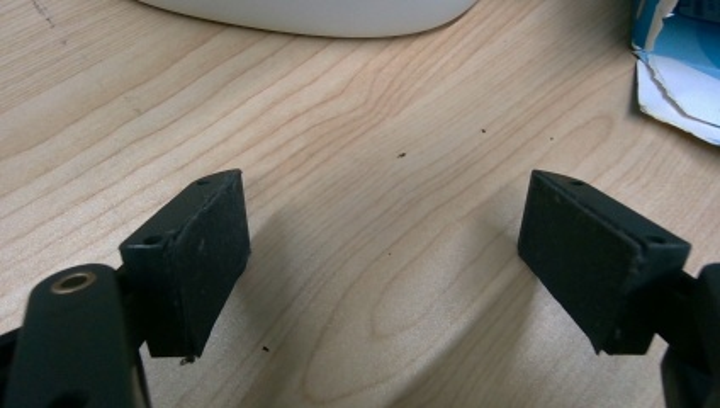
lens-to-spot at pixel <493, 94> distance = 12.5 cm.
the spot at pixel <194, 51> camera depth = 13.1 cm.
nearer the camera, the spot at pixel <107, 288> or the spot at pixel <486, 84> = The spot at pixel <107, 288>.
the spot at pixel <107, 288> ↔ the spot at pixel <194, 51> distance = 10.0 cm.
